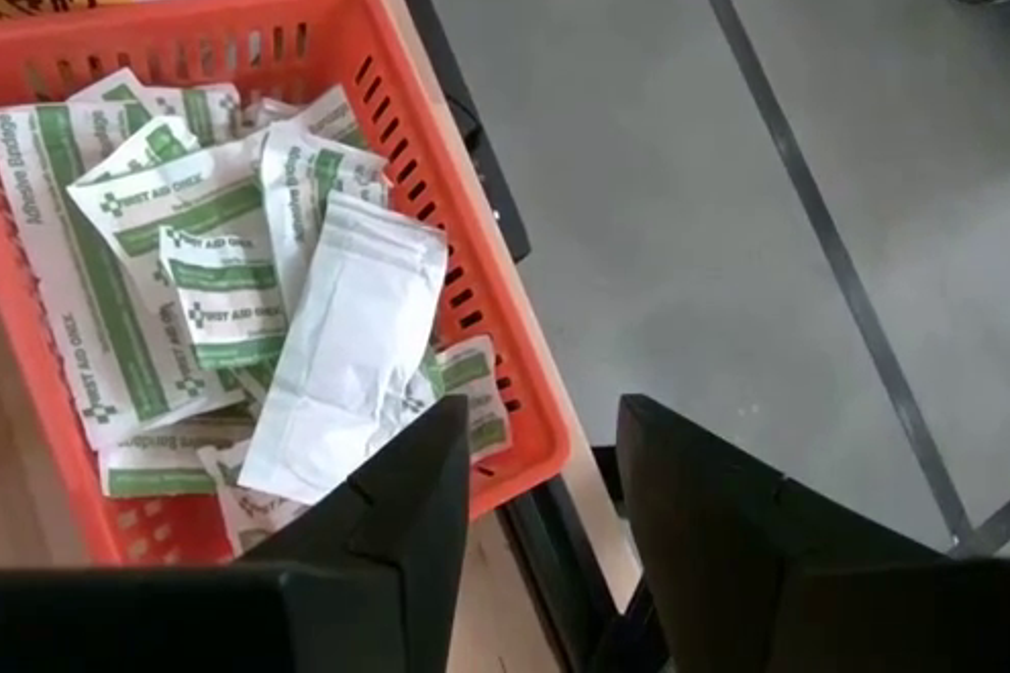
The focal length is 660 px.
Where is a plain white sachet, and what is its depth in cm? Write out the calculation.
Position in the image: (362, 323)
Endpoints: (288, 337), (411, 376)
Apparent size = √((411 − 288)² + (376 − 337)²) = 129 px
True size ≈ 3.1 cm
Depth = focal length × true size / apparent size = 660 × 3.1 / 129 = 15.9 cm
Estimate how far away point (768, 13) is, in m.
1.672
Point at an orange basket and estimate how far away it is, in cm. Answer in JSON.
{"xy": [294, 39], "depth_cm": 19.5}
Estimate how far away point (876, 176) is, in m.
1.675
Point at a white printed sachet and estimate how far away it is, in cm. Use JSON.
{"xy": [139, 384], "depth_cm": 15.1}
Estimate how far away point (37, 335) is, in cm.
14.2
